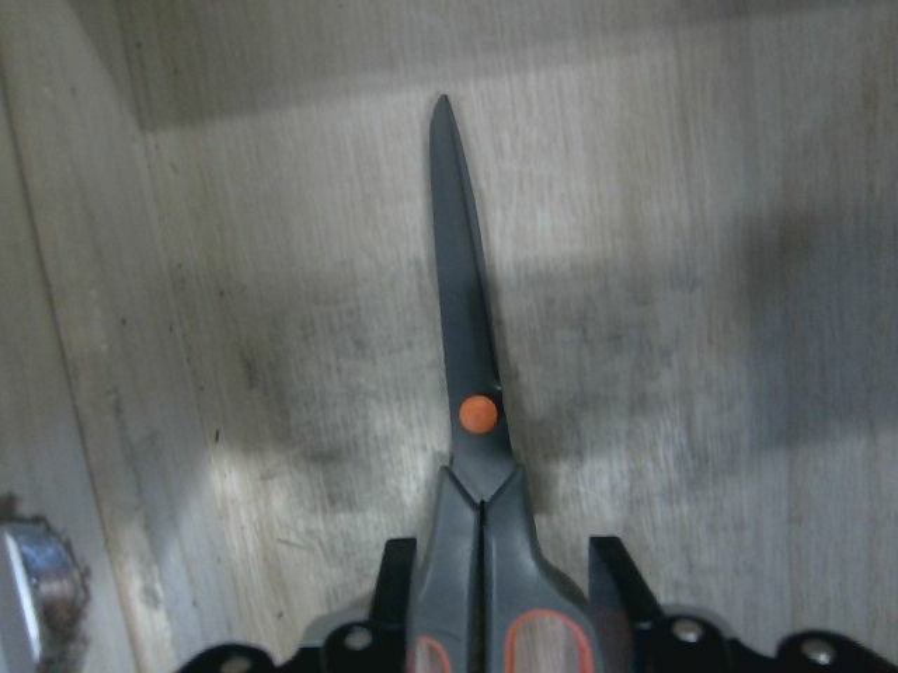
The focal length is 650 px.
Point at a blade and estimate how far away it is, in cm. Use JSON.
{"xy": [481, 456], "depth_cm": 16.8}
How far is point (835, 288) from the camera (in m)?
0.170
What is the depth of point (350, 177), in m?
0.167
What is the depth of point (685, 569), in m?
0.184
